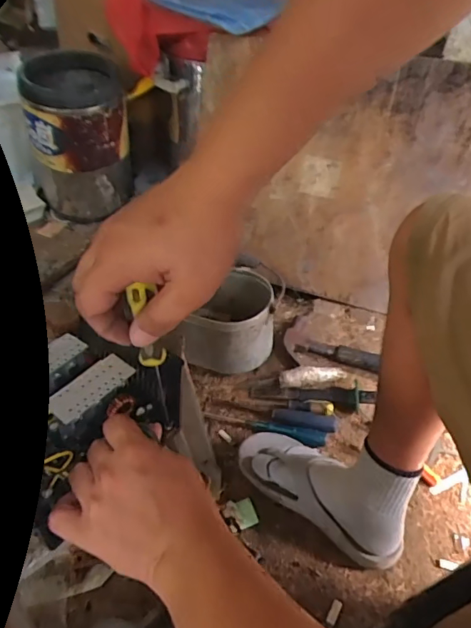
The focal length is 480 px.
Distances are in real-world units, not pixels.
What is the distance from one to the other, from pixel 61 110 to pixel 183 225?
1.00 m

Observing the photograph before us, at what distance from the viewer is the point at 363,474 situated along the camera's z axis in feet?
2.06

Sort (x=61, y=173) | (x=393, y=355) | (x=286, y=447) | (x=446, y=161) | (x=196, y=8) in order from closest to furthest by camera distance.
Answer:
(x=393, y=355)
(x=286, y=447)
(x=446, y=161)
(x=196, y=8)
(x=61, y=173)

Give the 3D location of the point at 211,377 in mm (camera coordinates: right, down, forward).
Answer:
(-47, 125, 942)

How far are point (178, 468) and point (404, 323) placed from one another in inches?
11.79

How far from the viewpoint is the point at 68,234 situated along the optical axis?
1.33 meters

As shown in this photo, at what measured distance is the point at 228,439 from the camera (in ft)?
2.73

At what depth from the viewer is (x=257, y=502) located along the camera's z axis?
0.75m

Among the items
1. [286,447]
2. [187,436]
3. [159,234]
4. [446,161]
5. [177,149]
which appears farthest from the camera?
[177,149]

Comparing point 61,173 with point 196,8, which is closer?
point 196,8

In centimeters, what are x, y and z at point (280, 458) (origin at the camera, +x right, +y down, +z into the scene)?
(7.1, 22.7, 74.8)

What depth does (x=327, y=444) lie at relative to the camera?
81.7cm

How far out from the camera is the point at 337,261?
3.446 feet

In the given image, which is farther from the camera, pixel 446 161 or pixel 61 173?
pixel 61 173

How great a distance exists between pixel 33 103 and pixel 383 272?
88.9cm

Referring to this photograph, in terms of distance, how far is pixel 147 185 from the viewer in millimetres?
1380

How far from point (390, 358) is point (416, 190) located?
52.0cm

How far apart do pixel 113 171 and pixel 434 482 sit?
3.423 feet

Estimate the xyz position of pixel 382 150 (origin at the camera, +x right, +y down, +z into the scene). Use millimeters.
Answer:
(293, -326, 950)

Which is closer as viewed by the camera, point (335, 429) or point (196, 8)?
point (335, 429)

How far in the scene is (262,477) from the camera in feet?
2.48

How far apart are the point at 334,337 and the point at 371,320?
4.24 inches

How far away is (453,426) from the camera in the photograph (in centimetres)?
44.0
